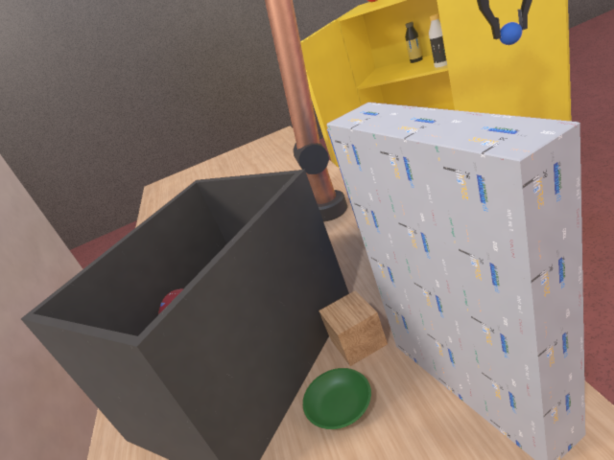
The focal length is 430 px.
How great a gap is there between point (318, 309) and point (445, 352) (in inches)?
7.51

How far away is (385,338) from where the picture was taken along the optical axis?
55.3 cm

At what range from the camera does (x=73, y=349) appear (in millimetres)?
432

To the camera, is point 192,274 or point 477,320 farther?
point 192,274

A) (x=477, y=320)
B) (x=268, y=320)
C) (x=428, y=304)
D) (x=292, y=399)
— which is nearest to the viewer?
(x=477, y=320)

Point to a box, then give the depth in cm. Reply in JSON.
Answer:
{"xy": [478, 257], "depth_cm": 31.0}

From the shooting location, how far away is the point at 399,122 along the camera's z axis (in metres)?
0.345

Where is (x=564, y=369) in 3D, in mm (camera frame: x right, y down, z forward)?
(197, 107, 335)

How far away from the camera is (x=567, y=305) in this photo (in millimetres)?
307

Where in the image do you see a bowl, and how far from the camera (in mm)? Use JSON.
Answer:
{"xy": [337, 399], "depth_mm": 507}

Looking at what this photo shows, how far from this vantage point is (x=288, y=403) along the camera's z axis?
0.521 m

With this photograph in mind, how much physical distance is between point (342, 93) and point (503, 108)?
0.568m

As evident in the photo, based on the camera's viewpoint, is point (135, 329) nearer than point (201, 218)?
Yes

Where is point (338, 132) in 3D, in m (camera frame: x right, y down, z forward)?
(0.028, -0.089, 0.395)

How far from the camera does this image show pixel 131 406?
0.456 m

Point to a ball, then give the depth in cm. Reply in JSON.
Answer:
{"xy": [510, 34], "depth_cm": 80.3}

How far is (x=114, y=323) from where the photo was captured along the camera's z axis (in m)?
0.538

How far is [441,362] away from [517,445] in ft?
0.315

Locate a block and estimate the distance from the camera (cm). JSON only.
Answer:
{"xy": [353, 328], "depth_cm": 52.6}

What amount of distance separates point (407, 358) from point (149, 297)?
0.344 metres

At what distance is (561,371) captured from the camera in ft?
1.096
